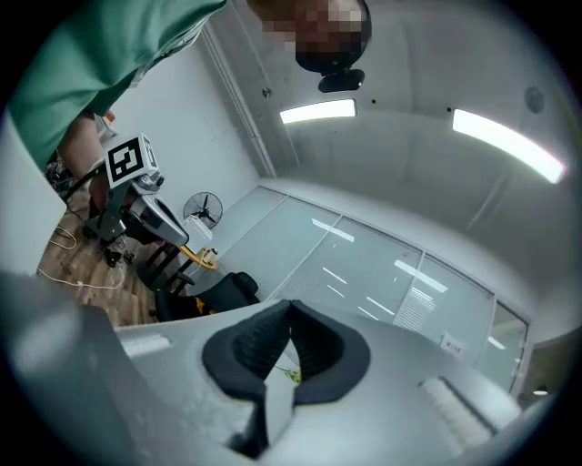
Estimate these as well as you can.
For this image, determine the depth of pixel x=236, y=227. 7.2 feet
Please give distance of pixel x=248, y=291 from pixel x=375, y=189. 6.8 feet
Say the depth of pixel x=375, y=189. 5.7 feet
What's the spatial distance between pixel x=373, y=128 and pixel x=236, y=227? 8.4 feet
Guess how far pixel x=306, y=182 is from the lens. 7.5 feet
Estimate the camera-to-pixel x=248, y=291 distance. 4.3 feet
